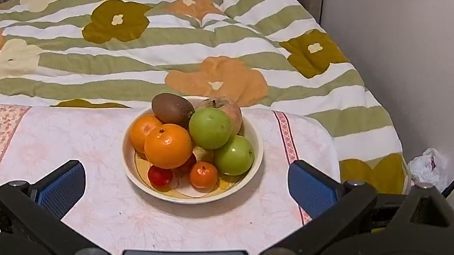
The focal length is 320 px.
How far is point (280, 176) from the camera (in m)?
0.423
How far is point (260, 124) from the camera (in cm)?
50.3
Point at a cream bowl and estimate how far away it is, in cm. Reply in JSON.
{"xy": [248, 176], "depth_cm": 38.5}
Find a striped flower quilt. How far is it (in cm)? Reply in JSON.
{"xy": [136, 47], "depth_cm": 101.0}
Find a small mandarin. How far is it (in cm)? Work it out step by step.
Location: (203, 174)
Endpoints: (191, 169), (218, 182)
Size in the image = √((218 - 191)² + (182 - 169)²) = 30 px
True size ≈ 3.8 cm
Depth = focal length · true size / size in the image = 320 · 3.8 / 30 = 40.5 cm
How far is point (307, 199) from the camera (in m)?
0.113
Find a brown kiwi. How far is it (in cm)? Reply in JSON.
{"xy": [172, 108], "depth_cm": 43.0}
